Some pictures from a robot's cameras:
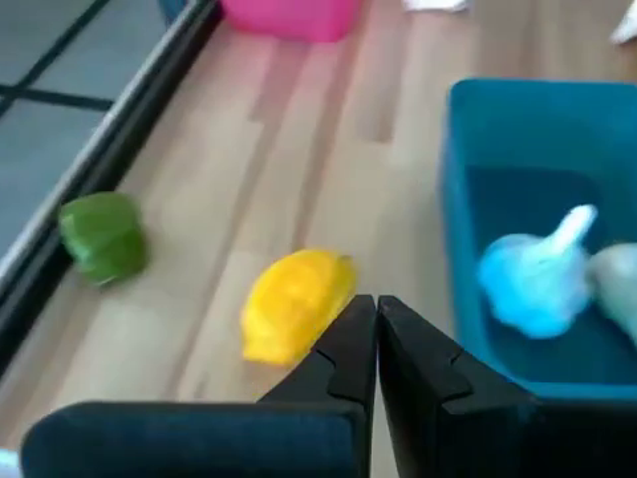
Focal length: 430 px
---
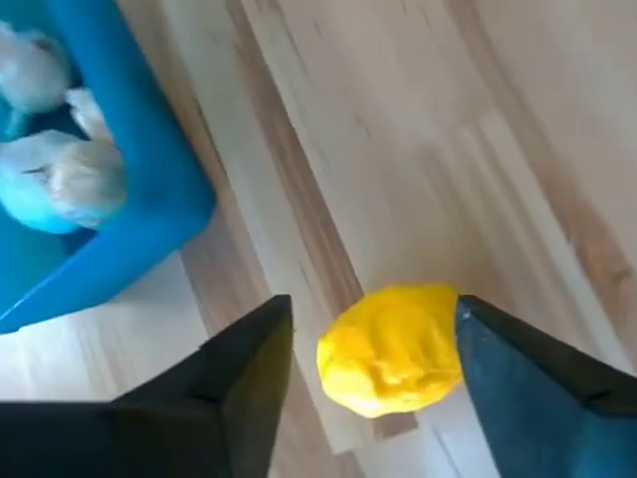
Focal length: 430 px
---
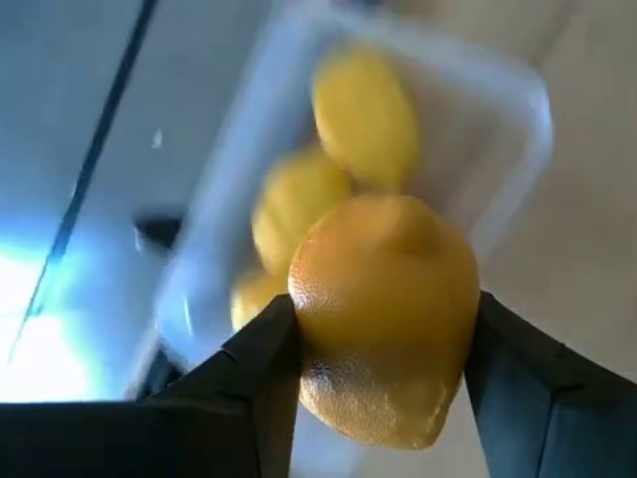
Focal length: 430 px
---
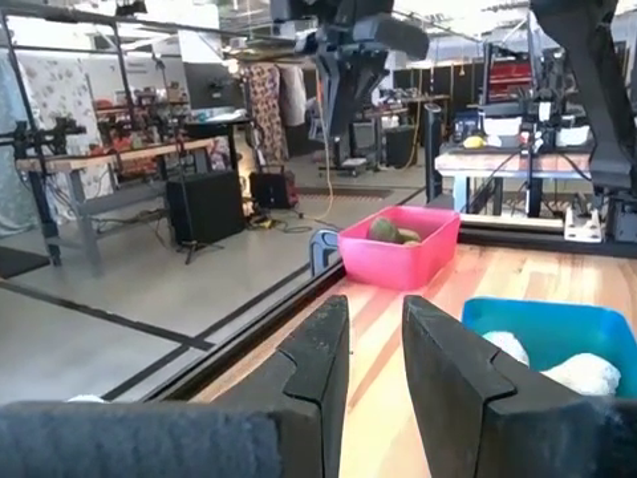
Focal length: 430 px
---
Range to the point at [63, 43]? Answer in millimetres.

~4155 millimetres

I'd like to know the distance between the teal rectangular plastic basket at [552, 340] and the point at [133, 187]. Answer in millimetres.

~3758 millimetres

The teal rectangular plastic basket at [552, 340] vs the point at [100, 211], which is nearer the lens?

The teal rectangular plastic basket at [552, 340]

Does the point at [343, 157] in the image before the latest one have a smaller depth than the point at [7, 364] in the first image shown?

Yes

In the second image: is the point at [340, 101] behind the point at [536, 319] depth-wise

Yes

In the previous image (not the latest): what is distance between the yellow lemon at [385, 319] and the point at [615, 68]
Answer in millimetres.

~171 millimetres

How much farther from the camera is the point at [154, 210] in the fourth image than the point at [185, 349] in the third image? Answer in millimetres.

4103 millimetres

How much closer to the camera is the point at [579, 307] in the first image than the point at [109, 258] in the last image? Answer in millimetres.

3473 millimetres

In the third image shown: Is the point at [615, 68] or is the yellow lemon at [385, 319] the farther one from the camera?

The point at [615, 68]

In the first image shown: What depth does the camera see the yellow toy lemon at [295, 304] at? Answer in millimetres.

~207 millimetres

